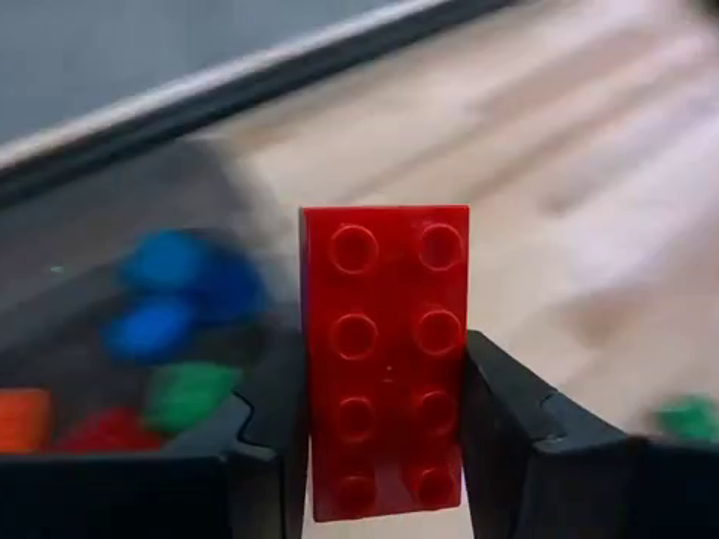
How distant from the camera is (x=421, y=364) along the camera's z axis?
0.09 metres

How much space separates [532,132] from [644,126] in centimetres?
11.6

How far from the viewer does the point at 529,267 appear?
1.194 feet

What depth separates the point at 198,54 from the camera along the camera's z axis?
1.183 ft

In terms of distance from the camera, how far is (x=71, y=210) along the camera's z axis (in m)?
0.29

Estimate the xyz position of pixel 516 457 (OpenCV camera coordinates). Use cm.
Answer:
(2.2, 2.6, 6.9)

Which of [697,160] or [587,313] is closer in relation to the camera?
[587,313]

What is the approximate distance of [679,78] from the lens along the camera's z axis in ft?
1.57

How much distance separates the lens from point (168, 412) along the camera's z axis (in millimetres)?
242

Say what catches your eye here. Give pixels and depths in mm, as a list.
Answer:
- long red brick [385, 360]: 93 mm

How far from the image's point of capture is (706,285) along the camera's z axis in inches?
15.68

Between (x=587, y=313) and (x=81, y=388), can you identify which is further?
(x=587, y=313)

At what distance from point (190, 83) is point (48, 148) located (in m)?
0.10

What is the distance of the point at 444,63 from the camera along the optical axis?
1.360 ft

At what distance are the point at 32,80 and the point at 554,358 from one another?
417 millimetres

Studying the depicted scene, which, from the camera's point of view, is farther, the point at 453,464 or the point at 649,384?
the point at 649,384

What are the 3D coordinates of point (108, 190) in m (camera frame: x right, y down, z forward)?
(-0.163, -0.051, 0.305)

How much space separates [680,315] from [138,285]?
386 mm
